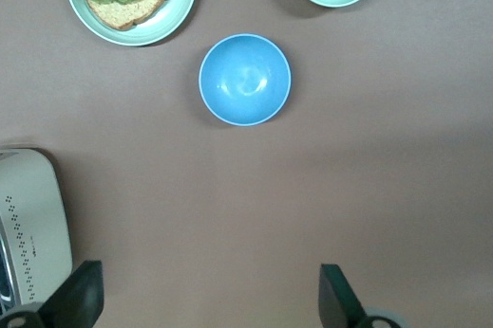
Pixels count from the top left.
The width of the round matte medium-blue bowl at (245, 72) is 5.4 inches.
Seen from the camera, the round matte medium-blue bowl at (245, 72) lies at a depth of 23.0 inches.
